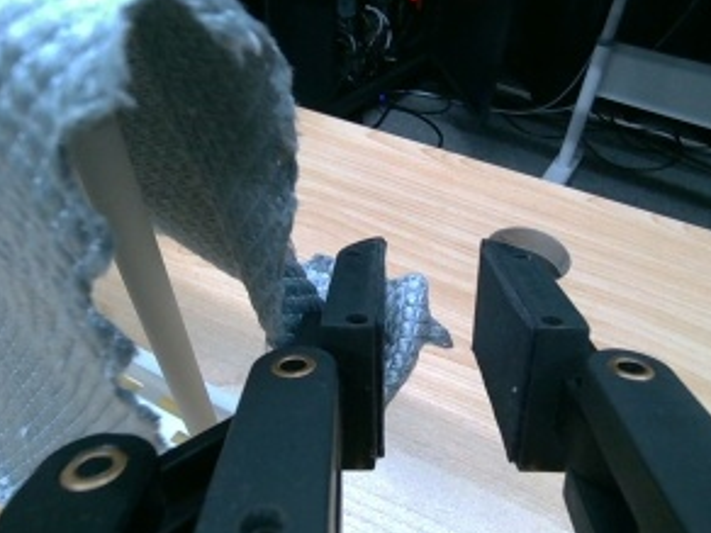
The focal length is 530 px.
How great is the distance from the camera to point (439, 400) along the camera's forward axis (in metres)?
0.231

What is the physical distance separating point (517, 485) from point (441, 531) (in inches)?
1.41

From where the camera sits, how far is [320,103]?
5.175 ft

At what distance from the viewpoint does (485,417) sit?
224mm

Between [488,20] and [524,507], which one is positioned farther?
[488,20]

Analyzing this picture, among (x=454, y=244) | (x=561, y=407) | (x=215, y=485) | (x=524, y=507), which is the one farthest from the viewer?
(x=454, y=244)

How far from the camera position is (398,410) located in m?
0.226

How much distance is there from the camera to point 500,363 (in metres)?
0.087

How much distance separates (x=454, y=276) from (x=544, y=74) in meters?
1.714

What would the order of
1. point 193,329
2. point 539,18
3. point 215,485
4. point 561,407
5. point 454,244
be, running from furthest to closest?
point 539,18 > point 454,244 > point 193,329 > point 561,407 > point 215,485

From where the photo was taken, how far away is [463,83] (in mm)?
1610

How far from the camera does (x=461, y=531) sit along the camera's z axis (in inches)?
7.43

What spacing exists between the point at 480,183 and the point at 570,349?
299 mm

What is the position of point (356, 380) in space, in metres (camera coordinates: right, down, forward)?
(0.000, 0.017, 0.077)

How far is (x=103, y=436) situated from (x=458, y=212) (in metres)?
0.292

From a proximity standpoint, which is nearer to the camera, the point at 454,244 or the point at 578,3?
the point at 454,244

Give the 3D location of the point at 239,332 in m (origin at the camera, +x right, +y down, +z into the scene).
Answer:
(-0.055, 0.032, 0.258)

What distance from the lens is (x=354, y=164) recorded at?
37.3 cm

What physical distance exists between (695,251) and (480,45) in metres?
1.316

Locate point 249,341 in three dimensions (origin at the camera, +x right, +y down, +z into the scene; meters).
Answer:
(-0.050, 0.036, 0.254)

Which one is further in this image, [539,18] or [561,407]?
[539,18]

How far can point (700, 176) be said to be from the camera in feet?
5.102
